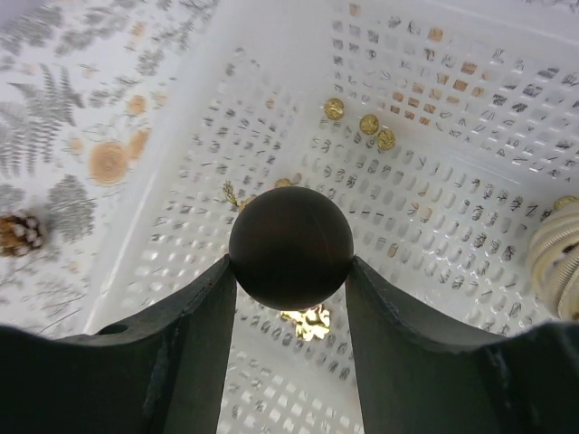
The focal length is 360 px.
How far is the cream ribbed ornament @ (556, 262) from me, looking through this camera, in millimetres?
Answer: 179 millimetres
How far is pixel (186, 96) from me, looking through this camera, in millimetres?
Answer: 180 millimetres
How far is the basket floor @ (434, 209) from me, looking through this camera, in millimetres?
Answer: 245 millimetres
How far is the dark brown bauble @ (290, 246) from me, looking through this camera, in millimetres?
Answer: 123 millimetres
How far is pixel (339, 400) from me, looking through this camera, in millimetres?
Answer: 260 millimetres
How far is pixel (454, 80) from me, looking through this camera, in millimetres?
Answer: 189 millimetres
